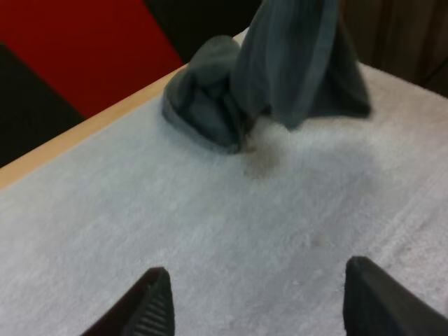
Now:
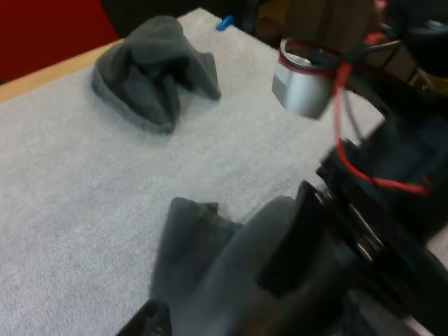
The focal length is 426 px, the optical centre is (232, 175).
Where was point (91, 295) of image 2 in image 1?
[178, 315]
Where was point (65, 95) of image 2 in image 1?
[139, 125]
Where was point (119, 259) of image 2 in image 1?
[200, 279]
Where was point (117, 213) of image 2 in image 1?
[195, 235]
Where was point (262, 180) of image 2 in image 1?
[334, 190]
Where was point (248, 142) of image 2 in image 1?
[315, 152]
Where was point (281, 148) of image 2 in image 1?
[350, 154]
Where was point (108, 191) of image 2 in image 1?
[184, 214]
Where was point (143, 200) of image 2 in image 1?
[218, 220]
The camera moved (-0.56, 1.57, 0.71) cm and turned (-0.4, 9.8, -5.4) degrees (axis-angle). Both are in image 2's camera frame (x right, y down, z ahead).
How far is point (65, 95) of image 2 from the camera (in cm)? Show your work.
Same point in image 1: (139, 125)
Lens distortion: small
Without the rotation = (139, 125) rotated by (0.4, -9.8, 5.4) degrees = (65, 107)
Disparity in y = 107 - 95 = 12 px
Pixels from centre = 107 - 175 = -68 px
Depth = (focal length * move down - pixels from centre * move ahead) / disparity = (426 * 1.57 - (-68) * 0.71) / 12 = (668.82 - (-48.28)) / 12 = 717.1 / 12 = 59.8 cm
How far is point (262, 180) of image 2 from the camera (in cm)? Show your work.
Same point in image 1: (334, 190)
Lens distortion: small
Without the rotation = (334, 190) rotated by (0.4, -9.8, 5.4) degrees = (258, 193)
Disparity in y = 193 - 180 = 13 px
Pixels from centre = 193 - 175 = 18 px
Depth = (focal length * move down - pixels from centre * move ahead) / disparity = (426 * 1.57 - 18 * 0.71) / 13 = (668.82 - 12.78) / 13 = 656.04 / 13 = 50.5 cm
